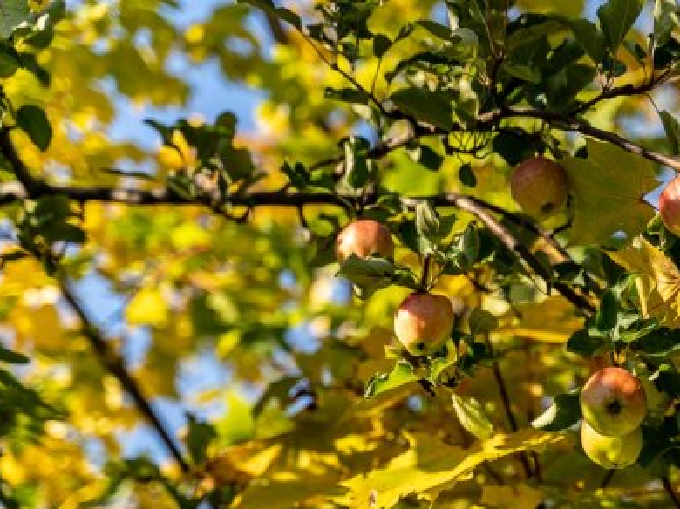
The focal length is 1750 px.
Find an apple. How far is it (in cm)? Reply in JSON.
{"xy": [612, 401], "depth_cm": 144.5}
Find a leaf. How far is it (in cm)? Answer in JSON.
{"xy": [433, 469], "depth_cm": 170.6}
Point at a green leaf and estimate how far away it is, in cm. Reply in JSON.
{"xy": [607, 194], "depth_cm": 162.7}
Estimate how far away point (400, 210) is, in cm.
176.6
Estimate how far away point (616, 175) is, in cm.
161.3
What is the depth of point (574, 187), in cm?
164.2
